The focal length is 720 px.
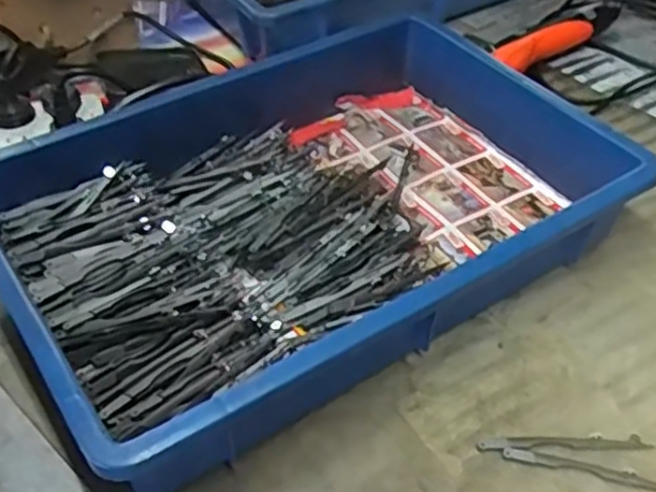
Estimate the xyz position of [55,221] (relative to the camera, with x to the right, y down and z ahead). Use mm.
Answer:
(-192, -17, 514)

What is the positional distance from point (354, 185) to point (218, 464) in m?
0.248

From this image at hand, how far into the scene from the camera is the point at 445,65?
650 millimetres

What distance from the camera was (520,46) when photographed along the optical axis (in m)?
0.702

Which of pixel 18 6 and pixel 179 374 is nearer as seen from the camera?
pixel 179 374

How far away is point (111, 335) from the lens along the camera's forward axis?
0.448 meters

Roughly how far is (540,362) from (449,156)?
22.0 centimetres

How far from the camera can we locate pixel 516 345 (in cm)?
49.5

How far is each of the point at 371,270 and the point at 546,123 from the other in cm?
19.6

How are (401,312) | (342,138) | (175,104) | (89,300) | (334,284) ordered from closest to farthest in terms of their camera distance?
1. (401,312)
2. (89,300)
3. (334,284)
4. (175,104)
5. (342,138)

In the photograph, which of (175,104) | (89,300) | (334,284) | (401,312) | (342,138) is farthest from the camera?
(342,138)

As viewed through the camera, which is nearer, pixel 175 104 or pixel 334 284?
pixel 334 284

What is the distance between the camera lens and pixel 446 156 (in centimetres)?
63.5

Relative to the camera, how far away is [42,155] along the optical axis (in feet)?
1.721

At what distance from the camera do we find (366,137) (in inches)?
25.72

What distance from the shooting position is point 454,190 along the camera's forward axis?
60.4 centimetres

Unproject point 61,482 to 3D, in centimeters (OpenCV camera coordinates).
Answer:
(-15.6, 13.9, 41.5)

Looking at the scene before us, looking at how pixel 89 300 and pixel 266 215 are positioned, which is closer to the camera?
pixel 89 300

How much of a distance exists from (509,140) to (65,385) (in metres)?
0.418

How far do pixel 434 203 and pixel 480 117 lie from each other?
4.23 inches

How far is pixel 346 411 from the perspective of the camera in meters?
0.451

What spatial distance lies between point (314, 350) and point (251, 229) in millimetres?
171

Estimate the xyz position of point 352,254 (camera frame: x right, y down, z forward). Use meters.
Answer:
(0.018, 0.007, 0.526)
